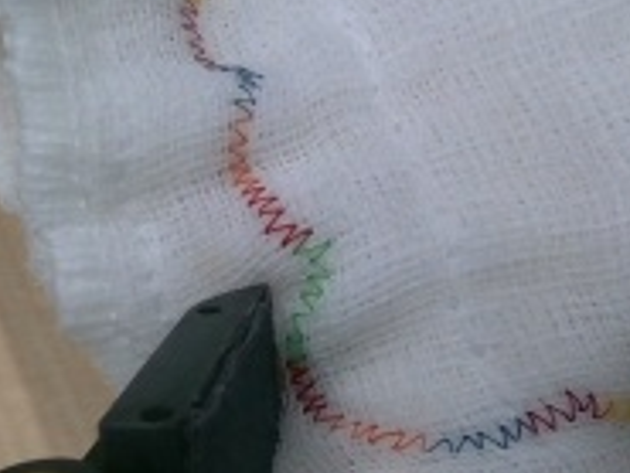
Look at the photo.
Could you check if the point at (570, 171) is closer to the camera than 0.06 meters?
No
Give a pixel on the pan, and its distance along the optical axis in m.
I can't find the pan in this picture.
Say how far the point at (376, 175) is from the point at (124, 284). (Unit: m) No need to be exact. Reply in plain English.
Straight line: 0.04 meters.
